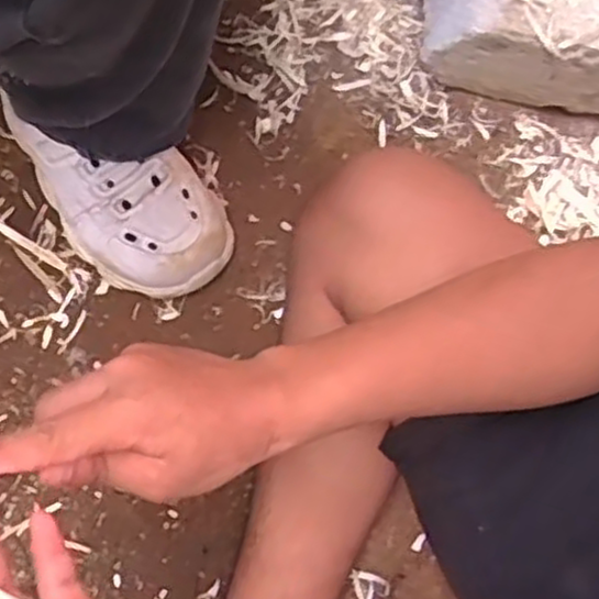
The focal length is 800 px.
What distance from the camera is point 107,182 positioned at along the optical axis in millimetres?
611

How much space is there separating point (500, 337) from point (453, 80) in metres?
0.28

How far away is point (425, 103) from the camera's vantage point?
2.073 ft

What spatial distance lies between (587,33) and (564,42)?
19 millimetres

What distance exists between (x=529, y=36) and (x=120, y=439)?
1.325 feet

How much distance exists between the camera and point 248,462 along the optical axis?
1.307ft

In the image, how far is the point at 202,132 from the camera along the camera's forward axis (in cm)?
69.8

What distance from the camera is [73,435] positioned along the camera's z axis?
357 mm

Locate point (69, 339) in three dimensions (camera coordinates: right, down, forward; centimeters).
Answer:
(-18.8, 3.1, 64.4)

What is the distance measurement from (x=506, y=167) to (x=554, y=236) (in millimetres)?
64

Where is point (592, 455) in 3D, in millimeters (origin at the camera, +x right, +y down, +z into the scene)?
(169, 90, 486)

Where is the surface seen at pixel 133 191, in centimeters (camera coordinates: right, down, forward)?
(-12.9, -8.4, 61.0)

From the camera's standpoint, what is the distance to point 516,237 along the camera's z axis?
0.49 metres

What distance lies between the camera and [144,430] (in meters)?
0.37

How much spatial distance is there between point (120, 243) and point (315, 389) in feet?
0.85

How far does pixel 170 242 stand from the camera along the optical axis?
595 millimetres

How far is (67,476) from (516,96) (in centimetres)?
44.5

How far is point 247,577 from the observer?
54.2 cm
